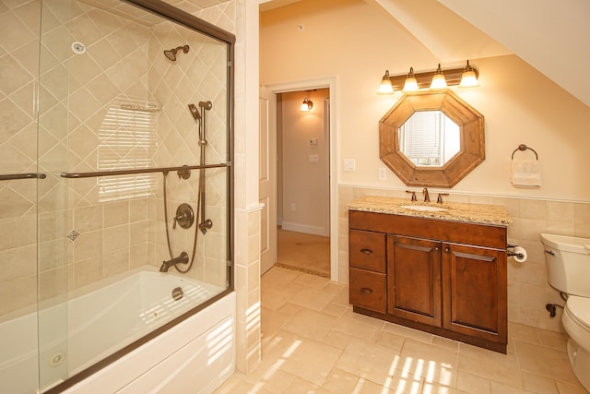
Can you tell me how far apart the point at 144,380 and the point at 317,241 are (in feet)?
11.8

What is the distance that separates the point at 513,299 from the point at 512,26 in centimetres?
205

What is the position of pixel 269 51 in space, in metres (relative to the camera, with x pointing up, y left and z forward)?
(1.62, 0.28, 3.56)

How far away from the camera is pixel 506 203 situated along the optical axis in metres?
2.51

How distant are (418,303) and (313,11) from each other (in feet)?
9.47

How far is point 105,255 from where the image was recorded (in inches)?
82.0

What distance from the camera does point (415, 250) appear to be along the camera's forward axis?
7.70ft

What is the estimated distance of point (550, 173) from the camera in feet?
7.72

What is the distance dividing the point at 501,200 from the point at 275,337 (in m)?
2.05

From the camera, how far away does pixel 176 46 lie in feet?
6.72

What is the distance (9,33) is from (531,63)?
2.69 m

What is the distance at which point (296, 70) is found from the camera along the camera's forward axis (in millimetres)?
3383

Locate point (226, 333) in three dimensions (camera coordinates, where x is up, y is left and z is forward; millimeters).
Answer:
(-804, 405, 1884)

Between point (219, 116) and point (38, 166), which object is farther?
point (219, 116)

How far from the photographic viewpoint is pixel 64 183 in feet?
4.89

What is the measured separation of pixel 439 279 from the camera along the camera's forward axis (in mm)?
2266

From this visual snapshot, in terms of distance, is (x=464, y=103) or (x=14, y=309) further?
(x=464, y=103)

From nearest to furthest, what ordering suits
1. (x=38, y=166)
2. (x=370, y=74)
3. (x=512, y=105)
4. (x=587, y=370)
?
(x=38, y=166)
(x=587, y=370)
(x=512, y=105)
(x=370, y=74)

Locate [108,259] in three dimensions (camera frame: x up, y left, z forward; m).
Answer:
(-0.41, 1.22, 2.09)

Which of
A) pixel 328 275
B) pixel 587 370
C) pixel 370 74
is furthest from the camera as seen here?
pixel 328 275

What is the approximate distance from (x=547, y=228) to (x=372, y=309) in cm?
143

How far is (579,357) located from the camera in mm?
1902

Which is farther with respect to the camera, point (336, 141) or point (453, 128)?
point (336, 141)
